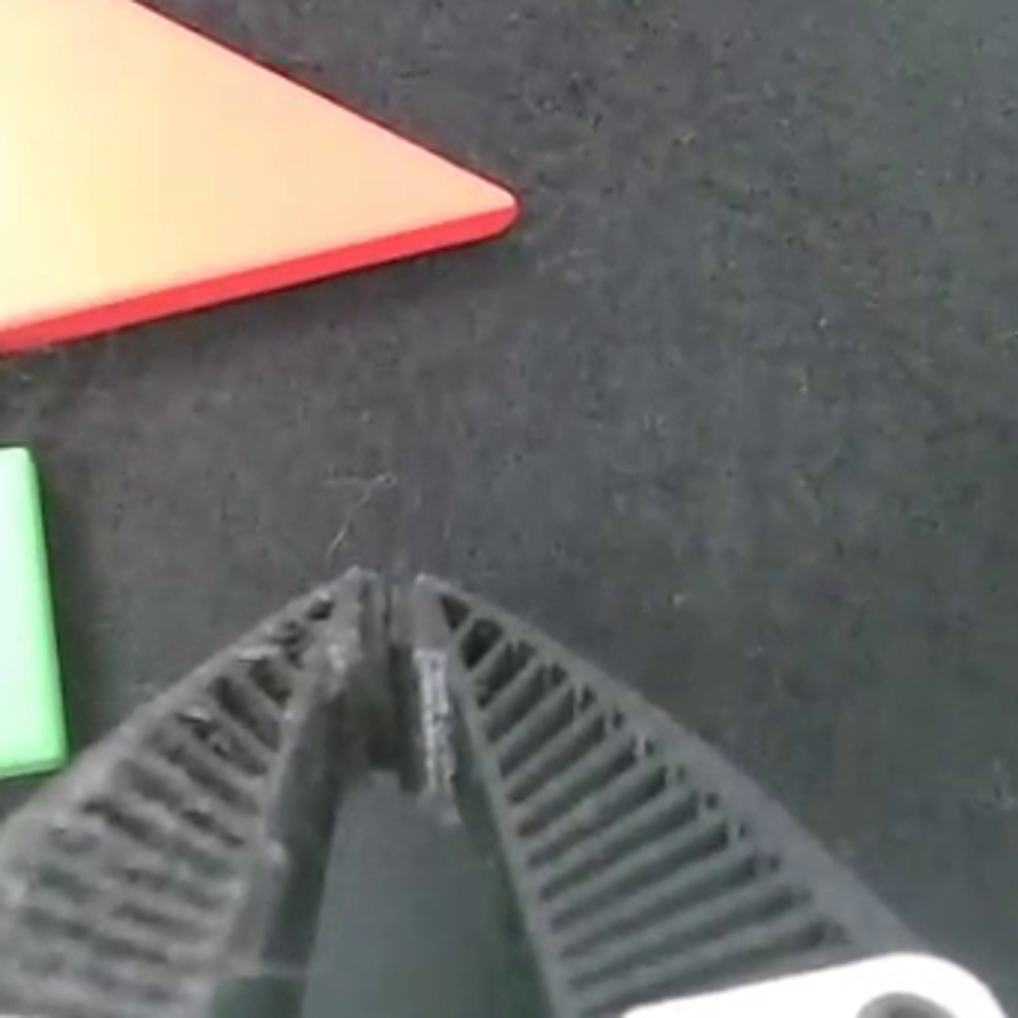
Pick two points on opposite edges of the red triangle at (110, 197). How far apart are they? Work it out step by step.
Real size ≈ 4.7 cm
Edge pixels: (34, 347), (195, 30)
Size in pixels = √((195 - 34)² + (347 - 30)²) = 356 px
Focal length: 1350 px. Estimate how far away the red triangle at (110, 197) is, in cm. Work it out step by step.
Depth = focal length × real size / size in pixels = 1350 × 4.7 / 356 = 17.8 cm
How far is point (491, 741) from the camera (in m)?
0.110
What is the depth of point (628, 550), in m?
0.169
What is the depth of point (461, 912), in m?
0.152
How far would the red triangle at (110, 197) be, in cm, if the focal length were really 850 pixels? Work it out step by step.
Depth = focal length × real size / size in pixels = 850 × 4.7 / 356 = 11.2 cm
